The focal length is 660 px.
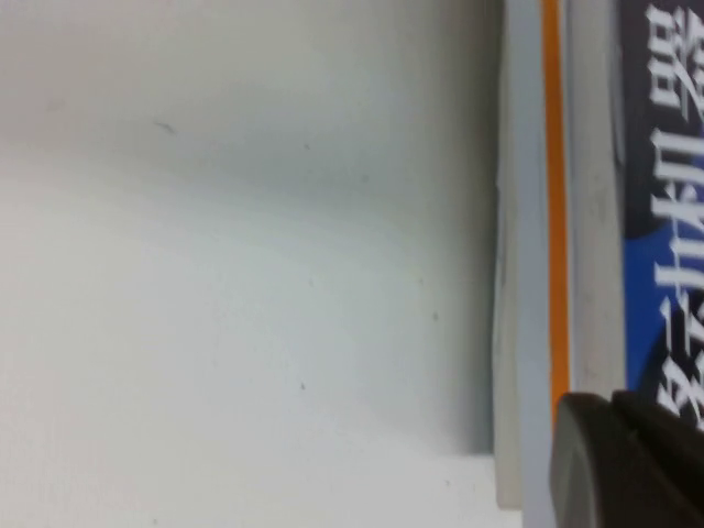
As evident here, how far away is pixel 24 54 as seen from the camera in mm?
171

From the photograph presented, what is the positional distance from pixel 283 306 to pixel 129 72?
0.077 meters

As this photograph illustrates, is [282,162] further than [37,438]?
Yes

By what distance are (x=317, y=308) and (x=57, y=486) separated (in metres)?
0.081

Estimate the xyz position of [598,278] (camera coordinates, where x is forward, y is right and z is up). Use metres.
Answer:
(0.174, 0.064, -0.003)

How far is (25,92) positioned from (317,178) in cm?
8.1

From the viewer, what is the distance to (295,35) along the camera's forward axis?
204 mm

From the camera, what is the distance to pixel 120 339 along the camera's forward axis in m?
0.170

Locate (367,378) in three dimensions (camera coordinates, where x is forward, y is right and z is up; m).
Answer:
(0.199, 0.004, -0.034)

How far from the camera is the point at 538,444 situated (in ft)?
0.595

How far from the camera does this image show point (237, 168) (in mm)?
190

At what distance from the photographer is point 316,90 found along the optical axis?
20.5 cm

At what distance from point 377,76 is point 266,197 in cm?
5.8

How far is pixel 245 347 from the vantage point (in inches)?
7.25

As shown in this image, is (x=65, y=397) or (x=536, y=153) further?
(x=536, y=153)

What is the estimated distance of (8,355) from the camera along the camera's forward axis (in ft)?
0.522

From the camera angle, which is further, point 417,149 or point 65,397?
point 417,149

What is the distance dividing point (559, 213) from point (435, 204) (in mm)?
46

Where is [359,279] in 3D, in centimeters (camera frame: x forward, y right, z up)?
(20.2, 0.2, -0.4)

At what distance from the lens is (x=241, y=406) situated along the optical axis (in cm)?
18.1

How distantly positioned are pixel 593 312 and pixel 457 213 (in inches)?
2.46
